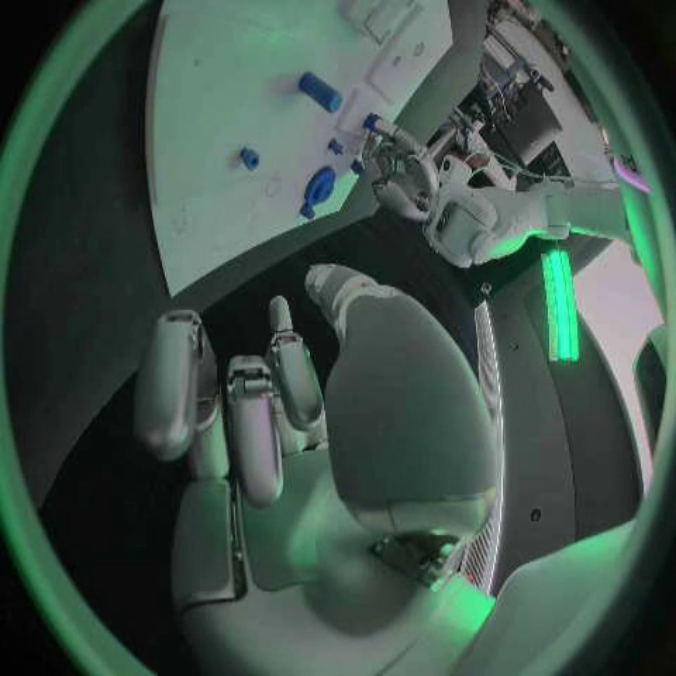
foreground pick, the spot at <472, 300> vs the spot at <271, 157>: the spot at <271, 157>
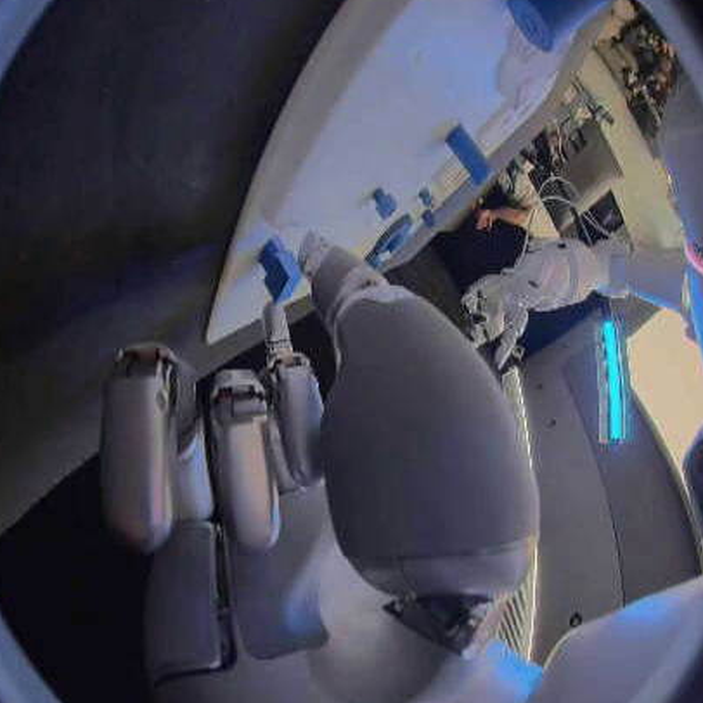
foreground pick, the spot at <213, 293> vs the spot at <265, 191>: the spot at <265, 191>
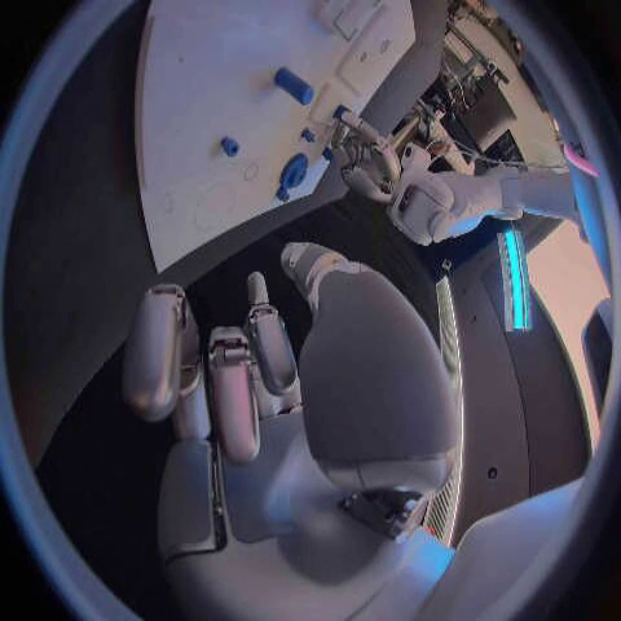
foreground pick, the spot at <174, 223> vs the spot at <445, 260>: the spot at <174, 223>
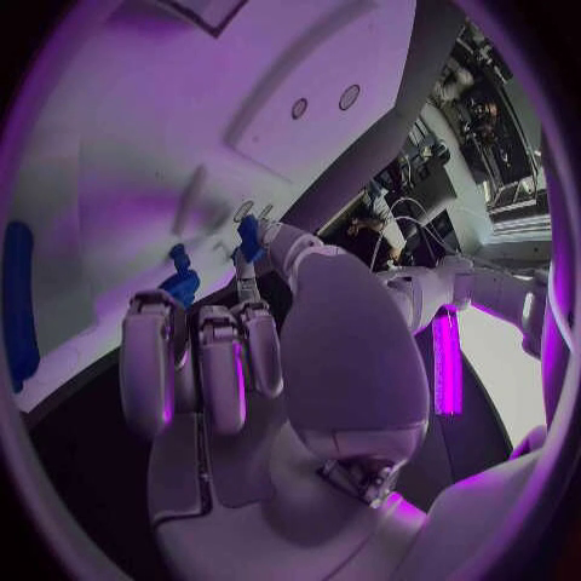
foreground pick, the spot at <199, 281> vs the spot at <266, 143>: the spot at <266, 143>
